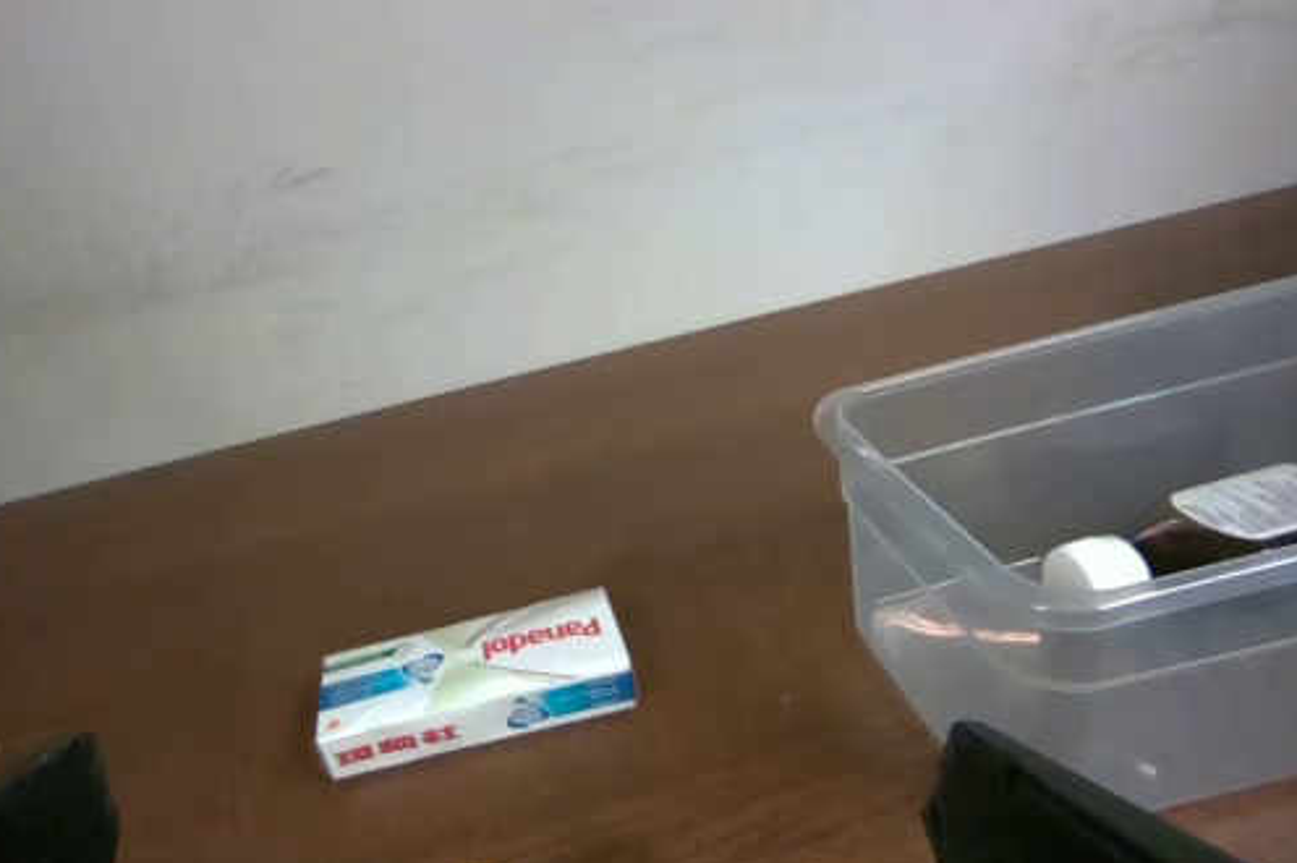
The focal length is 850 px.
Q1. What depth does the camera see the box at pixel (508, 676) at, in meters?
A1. 0.326 meters

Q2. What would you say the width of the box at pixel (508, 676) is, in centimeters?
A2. 4.8 centimeters

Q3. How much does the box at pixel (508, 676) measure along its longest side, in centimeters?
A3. 12.1 centimeters

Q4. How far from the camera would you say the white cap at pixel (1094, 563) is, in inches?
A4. 11.2 inches

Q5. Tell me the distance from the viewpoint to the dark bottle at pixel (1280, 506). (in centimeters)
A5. 30.1 centimeters

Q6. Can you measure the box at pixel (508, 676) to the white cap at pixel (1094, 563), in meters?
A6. 0.209 meters

